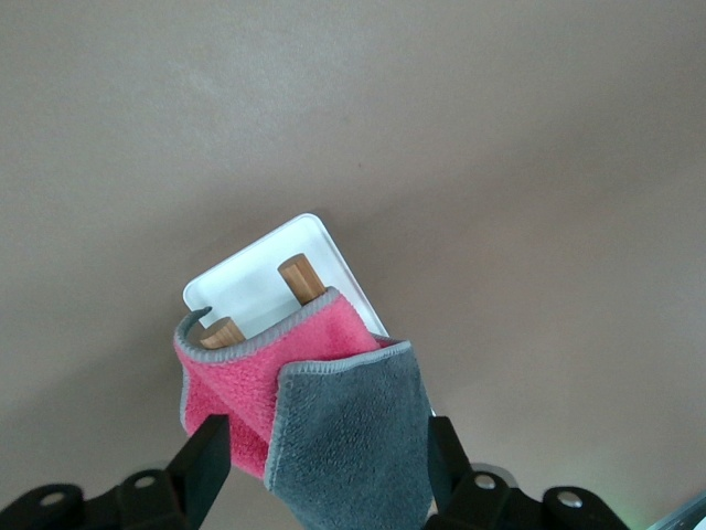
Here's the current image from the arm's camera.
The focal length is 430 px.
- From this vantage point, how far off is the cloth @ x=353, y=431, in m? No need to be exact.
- around 0.19 meters
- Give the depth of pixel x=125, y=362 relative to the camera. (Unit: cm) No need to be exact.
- around 29 centimeters
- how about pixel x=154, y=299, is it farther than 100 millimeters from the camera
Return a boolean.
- true
